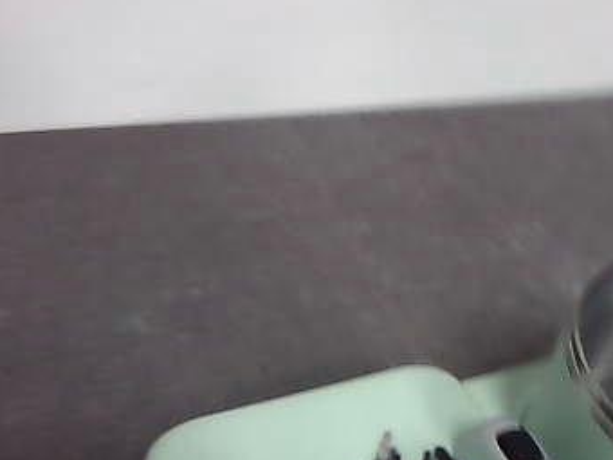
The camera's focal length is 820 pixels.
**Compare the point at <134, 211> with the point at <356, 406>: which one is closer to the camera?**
The point at <356, 406>.

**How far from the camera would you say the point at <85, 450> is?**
0.47 metres.

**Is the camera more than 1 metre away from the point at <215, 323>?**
No.

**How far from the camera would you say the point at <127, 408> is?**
0.49 metres.

